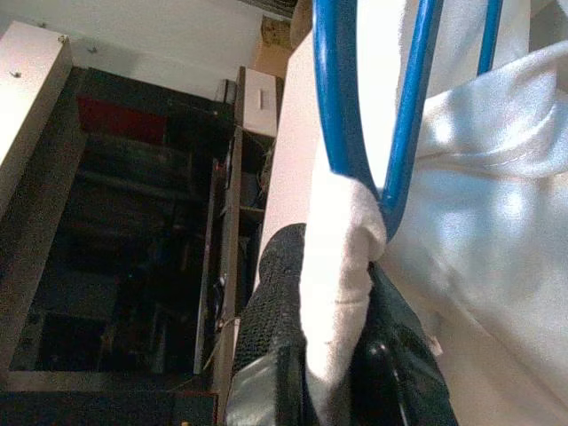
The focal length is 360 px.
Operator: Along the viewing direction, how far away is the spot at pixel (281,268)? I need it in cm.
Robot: 7.1 centimetres.
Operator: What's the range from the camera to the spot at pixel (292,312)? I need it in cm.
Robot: 6.2 centimetres.
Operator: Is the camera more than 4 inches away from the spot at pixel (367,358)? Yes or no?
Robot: No.
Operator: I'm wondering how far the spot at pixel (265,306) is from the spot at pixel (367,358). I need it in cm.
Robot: 2.0 centimetres.
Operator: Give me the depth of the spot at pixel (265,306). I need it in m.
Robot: 0.066 metres.
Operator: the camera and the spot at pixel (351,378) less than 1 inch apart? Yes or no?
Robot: No.
